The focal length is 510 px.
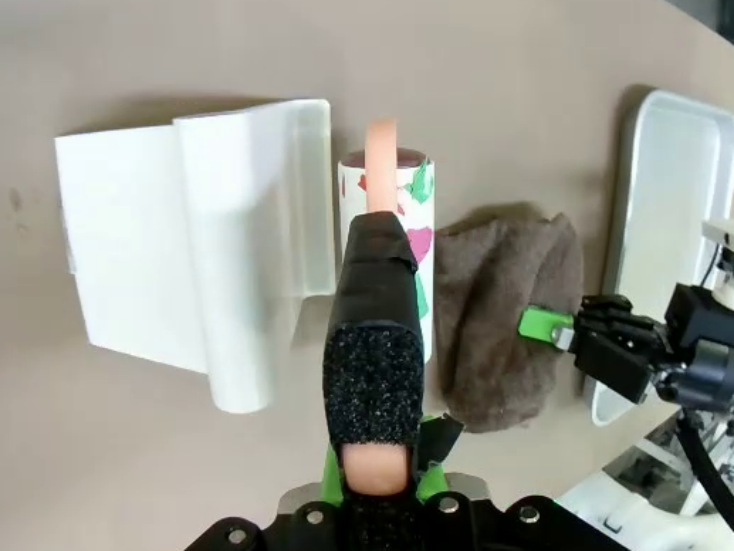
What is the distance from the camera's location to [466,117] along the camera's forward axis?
322 mm

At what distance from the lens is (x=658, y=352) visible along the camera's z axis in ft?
1.014

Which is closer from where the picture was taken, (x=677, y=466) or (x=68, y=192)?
(x=68, y=192)

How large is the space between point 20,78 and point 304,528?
217 millimetres

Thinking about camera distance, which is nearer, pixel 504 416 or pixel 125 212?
pixel 125 212

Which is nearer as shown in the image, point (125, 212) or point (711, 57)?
point (125, 212)

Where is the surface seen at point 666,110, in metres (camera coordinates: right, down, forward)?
(0.311, -0.181, 0.457)

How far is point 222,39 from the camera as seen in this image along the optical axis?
0.227 m

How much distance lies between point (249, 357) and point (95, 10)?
0.172 m

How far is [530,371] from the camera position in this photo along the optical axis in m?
0.360

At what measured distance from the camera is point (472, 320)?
1.172 ft

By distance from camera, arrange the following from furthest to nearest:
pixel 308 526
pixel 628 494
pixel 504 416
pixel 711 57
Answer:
pixel 628 494 > pixel 711 57 > pixel 504 416 > pixel 308 526

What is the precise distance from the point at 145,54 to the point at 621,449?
0.747 metres

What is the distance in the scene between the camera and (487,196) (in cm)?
35.4

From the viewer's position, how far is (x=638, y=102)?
430mm

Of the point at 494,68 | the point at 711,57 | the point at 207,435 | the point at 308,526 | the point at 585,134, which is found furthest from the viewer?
the point at 711,57

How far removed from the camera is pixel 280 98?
253mm

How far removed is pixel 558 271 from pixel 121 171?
29.4cm

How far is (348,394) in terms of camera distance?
0.331 ft

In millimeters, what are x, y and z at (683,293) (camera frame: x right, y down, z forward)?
(229, 9, 323)

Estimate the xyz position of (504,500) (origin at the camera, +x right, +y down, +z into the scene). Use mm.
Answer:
(149, 243, 505)

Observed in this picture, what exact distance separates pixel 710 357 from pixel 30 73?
1.379ft

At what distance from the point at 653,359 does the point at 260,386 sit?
263 millimetres
